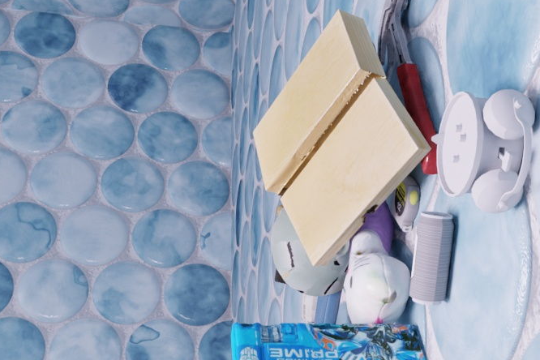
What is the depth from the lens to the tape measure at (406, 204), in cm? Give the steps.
Opposite edges: (414, 178), (397, 225)
Actual span parallel to the image plane ≈ 6.9 cm
Span in the image = √((414 − 397)² + (225 − 178)²) = 50 px
Focal length ≈ 740 px
Depth = focal length × actual span / span in the image = 740 × 6.9 / 50 = 102.1 cm
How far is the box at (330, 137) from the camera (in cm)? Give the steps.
Opposite edges: (344, 12), (316, 264)
Actual span parallel to the image plane ≈ 34.8 cm
Span in the image = √((344 − 316)² + (264 − 12)²) = 254 px
Depth = focal length × actual span / span in the image = 740 × 34.8 / 254 = 101.4 cm
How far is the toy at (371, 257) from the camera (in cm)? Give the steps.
Opposite edges: (383, 203), (374, 324)
Actual span parallel to the image plane ≈ 17.2 cm
Span in the image = √((383 − 374)² + (324 − 203)²) = 121 px
Depth = focal length × actual span / span in the image = 740 × 17.2 / 121 = 105.2 cm
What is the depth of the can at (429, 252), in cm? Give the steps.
Opposite edges: (435, 211), (427, 304)
Actual span parallel to the image plane ≈ 11.1 cm
Span in the image = √((435 − 427)² + (304 − 211)²) = 93 px
Depth = focal length × actual span / span in the image = 740 × 11.1 / 93 = 88.3 cm
